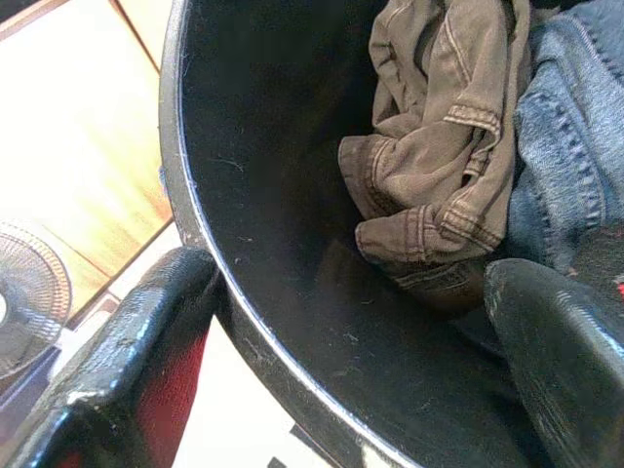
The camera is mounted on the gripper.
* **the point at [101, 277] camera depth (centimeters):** 101.7
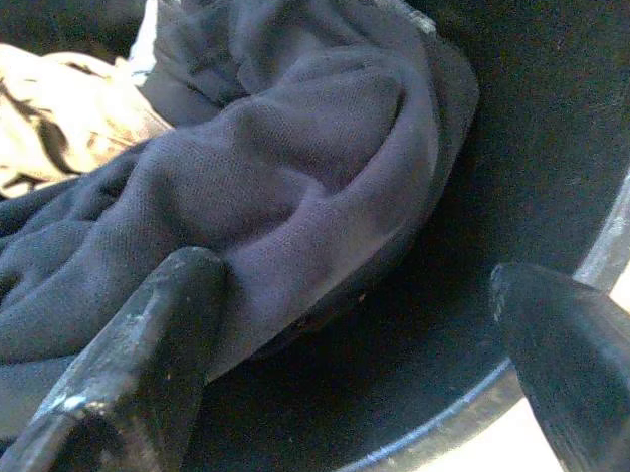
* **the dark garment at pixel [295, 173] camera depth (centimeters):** 11.5
